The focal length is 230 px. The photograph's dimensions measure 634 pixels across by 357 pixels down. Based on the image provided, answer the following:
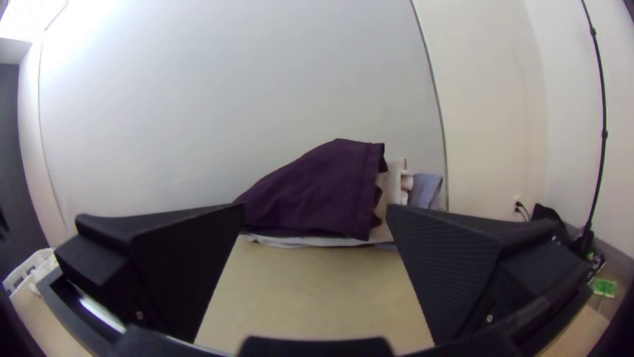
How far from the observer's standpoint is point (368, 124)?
2.253 ft

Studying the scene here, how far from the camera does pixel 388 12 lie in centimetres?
63.1

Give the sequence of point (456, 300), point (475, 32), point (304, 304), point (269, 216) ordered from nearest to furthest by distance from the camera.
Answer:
point (456, 300) < point (304, 304) < point (269, 216) < point (475, 32)

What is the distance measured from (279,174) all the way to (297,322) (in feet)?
0.761

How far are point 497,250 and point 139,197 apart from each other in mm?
924

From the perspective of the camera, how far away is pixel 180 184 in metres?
0.642

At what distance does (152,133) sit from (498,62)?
1.149m

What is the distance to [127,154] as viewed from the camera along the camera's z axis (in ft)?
1.971

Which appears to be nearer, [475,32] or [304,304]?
[304,304]

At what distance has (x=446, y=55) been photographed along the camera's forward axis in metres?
0.658

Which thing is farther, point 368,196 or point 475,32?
point 475,32

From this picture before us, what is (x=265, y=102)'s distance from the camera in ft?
2.091

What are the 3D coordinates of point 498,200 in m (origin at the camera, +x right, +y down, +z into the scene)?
(0.644, 0.174, 0.601)

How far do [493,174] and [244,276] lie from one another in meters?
0.813

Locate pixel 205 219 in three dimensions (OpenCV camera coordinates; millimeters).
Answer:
(-40, 24, 71)

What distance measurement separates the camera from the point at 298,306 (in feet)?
0.724

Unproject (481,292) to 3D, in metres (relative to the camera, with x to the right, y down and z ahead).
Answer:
(0.044, 0.038, 0.040)

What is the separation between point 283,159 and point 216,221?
596 mm

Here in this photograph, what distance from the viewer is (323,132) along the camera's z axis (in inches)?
26.49

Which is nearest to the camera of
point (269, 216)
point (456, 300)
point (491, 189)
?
point (456, 300)

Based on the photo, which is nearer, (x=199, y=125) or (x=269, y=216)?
(x=269, y=216)

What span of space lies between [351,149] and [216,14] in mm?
606

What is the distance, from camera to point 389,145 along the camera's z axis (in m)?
0.706
